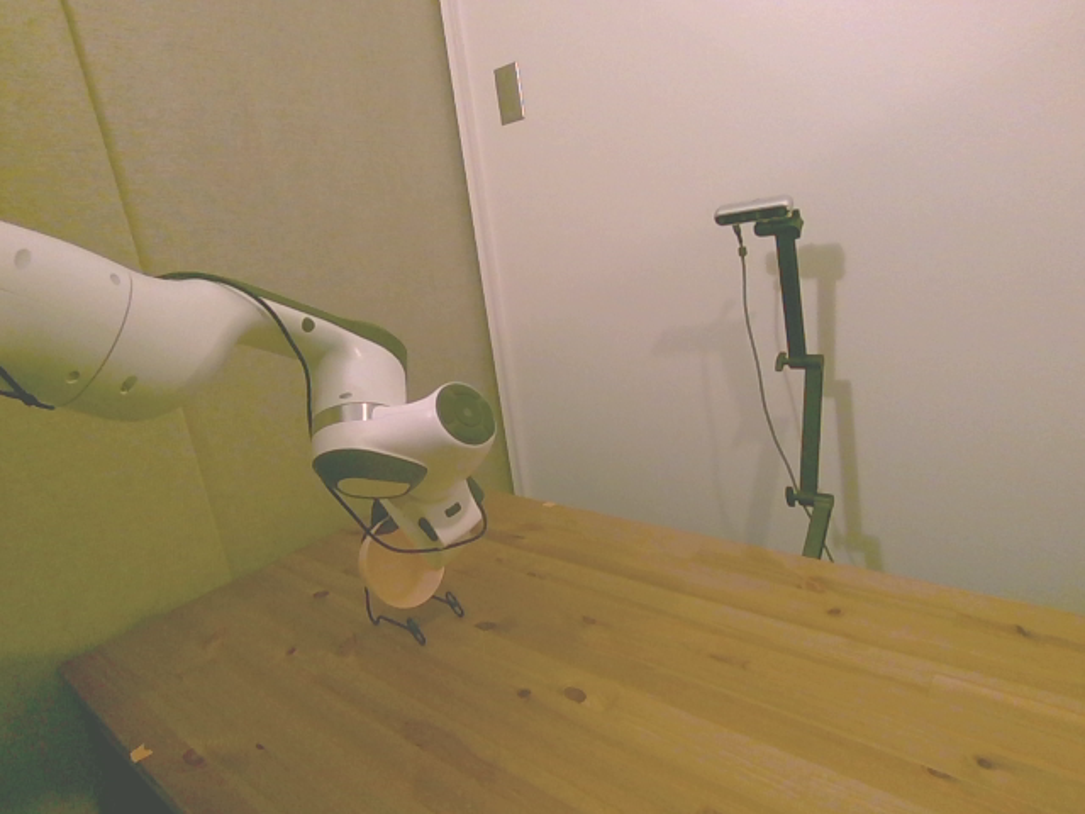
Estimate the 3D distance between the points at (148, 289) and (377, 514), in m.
0.470
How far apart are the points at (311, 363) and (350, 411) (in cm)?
8.4
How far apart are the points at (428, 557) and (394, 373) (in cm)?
25.5
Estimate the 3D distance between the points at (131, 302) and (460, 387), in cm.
29.6
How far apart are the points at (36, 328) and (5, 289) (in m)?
0.027
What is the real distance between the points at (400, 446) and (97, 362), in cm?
26.4
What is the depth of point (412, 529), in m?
0.810
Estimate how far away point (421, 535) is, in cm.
80.1
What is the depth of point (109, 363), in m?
0.442
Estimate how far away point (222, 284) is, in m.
0.555
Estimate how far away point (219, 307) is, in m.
0.527
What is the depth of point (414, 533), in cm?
81.0
